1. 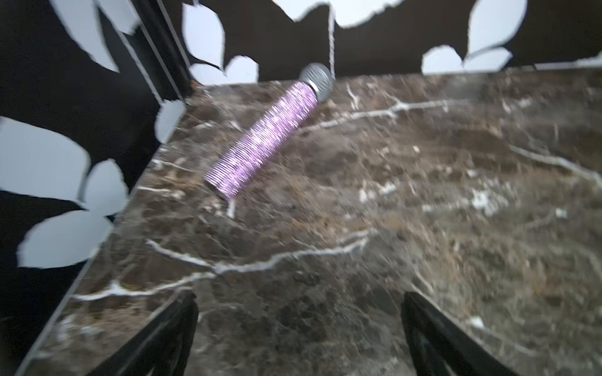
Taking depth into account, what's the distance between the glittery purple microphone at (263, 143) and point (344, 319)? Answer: 18.2 centimetres
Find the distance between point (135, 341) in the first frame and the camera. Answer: 6.8 centimetres
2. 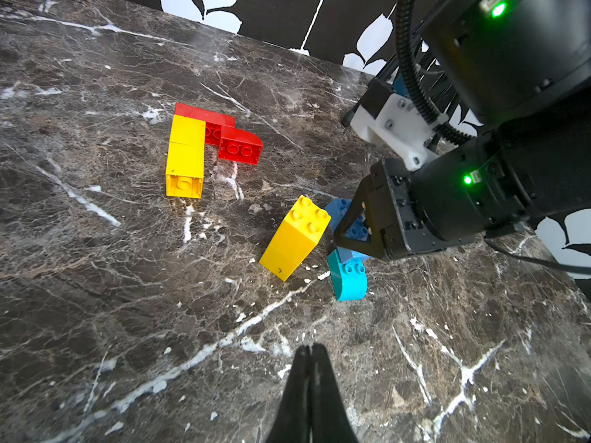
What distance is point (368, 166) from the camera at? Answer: 40.9 centimetres
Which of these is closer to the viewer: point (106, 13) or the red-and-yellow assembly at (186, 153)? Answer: the red-and-yellow assembly at (186, 153)
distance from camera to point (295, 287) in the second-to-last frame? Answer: 18.1 centimetres
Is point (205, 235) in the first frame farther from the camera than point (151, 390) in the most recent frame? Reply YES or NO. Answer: YES
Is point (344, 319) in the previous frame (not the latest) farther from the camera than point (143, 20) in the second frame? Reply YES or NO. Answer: NO
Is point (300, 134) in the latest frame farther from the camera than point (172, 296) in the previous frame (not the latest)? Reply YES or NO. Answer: YES
